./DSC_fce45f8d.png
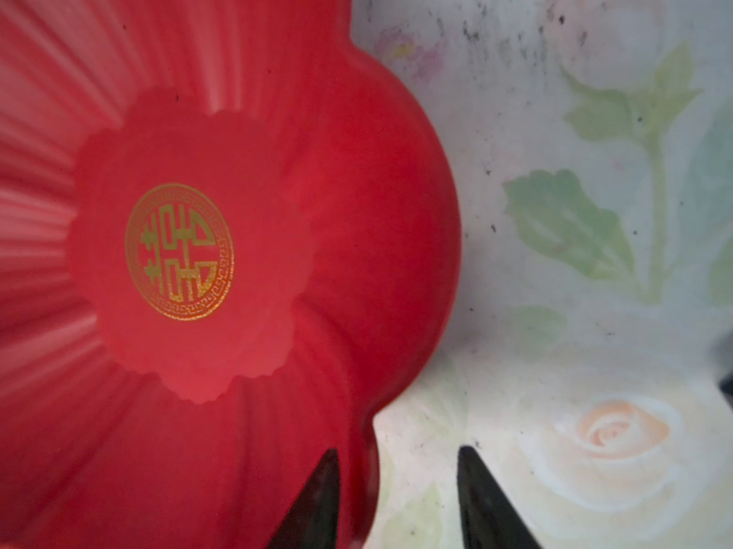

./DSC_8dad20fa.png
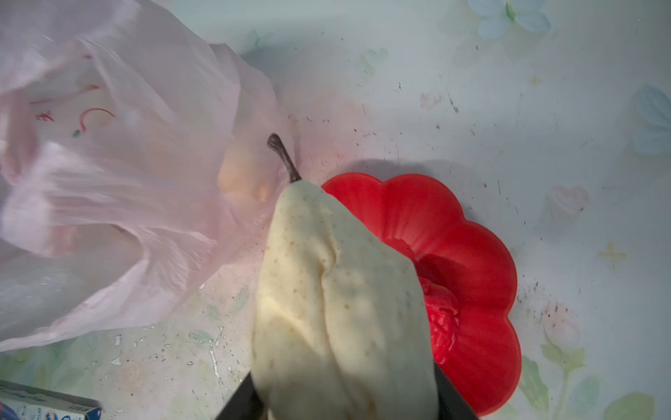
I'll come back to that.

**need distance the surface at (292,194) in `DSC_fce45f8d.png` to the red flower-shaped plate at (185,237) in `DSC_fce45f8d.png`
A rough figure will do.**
~5 centimeters

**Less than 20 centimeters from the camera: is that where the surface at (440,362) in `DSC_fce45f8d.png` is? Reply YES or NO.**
YES

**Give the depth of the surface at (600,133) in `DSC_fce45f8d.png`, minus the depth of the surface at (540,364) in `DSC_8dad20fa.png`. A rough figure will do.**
-14 centimeters

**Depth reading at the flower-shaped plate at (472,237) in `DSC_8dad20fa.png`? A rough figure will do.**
~24 centimeters

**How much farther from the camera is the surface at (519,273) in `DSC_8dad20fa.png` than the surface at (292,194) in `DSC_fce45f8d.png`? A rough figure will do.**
14 centimeters

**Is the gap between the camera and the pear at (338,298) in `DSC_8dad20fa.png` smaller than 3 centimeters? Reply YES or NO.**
NO

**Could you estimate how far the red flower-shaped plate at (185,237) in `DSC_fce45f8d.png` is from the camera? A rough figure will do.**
~14 centimeters

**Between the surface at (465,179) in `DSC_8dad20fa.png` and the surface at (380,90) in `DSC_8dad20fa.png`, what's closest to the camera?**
The surface at (465,179) in `DSC_8dad20fa.png`

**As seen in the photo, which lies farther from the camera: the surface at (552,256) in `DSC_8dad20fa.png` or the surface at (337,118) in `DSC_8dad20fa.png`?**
The surface at (337,118) in `DSC_8dad20fa.png`

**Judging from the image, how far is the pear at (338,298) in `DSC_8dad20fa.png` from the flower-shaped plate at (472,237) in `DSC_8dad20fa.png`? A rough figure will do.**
~22 centimeters

